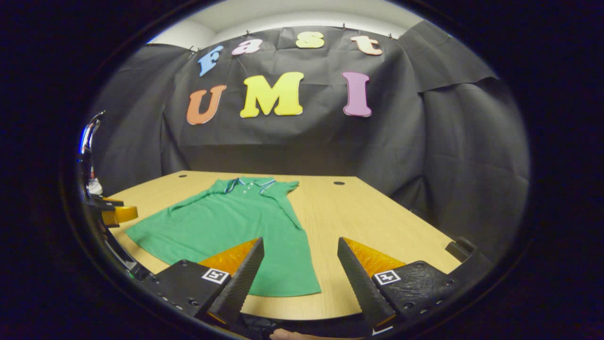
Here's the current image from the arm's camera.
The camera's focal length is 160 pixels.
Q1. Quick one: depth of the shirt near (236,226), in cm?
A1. 31.3 centimetres

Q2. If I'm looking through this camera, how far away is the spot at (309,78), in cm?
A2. 68.7 centimetres

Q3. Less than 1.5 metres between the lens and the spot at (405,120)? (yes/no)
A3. yes

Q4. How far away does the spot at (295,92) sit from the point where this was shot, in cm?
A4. 70.3 centimetres

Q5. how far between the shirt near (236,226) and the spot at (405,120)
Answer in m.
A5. 0.927 metres

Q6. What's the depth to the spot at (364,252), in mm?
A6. 104 millimetres

